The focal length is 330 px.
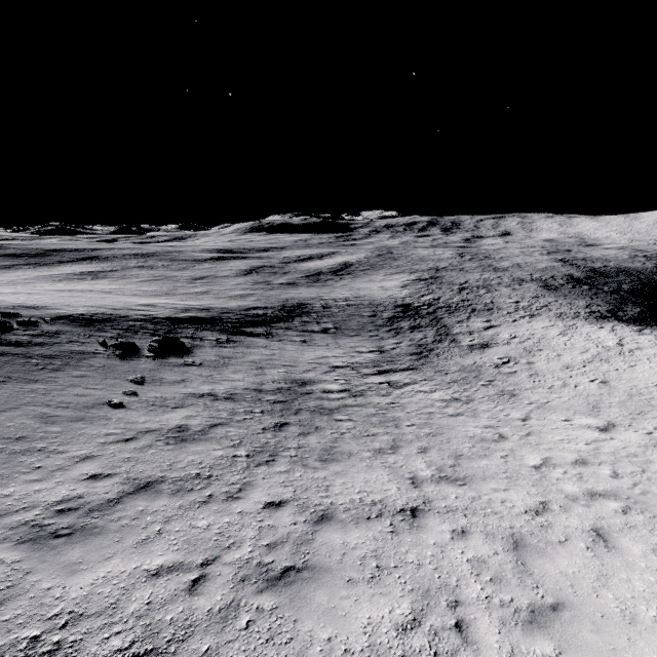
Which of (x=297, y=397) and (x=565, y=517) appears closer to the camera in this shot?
(x=565, y=517)

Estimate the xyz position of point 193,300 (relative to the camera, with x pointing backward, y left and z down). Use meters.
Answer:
(-37.81, 15.54, -3.25)

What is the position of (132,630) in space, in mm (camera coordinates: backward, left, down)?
(-4391, 2614, 4041)

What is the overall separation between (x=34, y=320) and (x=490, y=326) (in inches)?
1424

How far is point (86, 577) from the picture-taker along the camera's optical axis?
16.7 feet

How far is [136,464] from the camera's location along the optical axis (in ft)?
27.6

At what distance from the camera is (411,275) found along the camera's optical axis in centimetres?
6116

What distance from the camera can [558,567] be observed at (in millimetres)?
6375

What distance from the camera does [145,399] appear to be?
1272 cm

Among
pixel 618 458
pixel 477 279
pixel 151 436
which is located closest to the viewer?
pixel 151 436

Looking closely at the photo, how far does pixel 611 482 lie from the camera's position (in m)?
9.68

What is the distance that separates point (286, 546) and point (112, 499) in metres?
3.89

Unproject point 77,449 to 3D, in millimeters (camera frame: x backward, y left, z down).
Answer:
(-8734, 6674, 3207)

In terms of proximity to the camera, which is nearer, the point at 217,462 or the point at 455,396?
the point at 217,462

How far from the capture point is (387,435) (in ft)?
40.8

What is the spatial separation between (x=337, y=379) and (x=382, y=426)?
6.36 metres

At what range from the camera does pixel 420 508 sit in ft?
26.3

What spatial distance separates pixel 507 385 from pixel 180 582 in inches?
771

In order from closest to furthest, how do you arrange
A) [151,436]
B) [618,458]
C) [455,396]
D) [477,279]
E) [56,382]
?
[151,436] < [618,458] < [56,382] < [455,396] < [477,279]

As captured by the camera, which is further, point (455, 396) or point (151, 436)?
point (455, 396)

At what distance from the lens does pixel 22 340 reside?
16.7 m

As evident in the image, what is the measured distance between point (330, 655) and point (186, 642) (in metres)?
1.91

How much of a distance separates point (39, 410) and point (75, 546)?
6.97 meters
